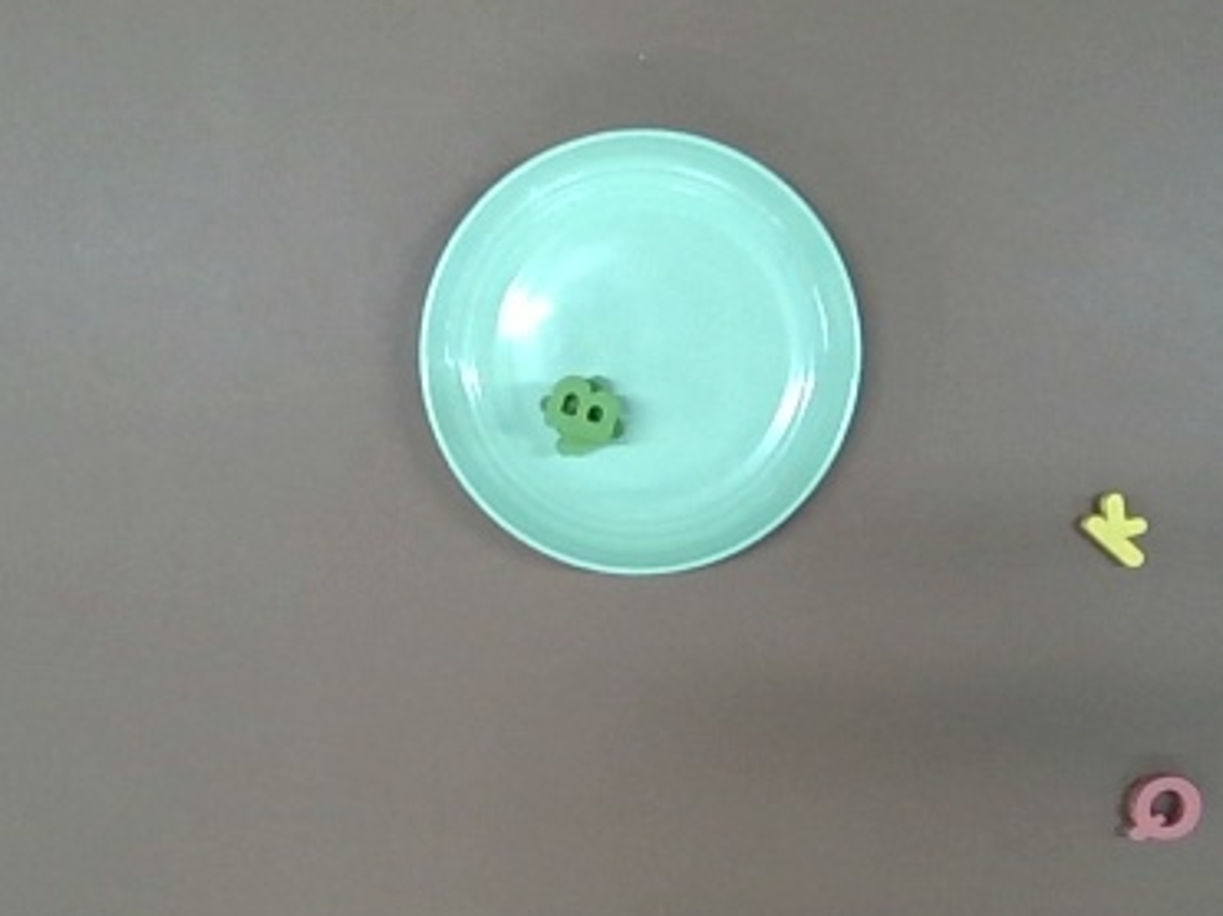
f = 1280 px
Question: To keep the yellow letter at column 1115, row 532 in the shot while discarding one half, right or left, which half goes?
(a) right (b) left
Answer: b

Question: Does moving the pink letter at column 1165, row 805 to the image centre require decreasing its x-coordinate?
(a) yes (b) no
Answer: a

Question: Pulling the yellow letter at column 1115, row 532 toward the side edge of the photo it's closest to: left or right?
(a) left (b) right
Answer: b

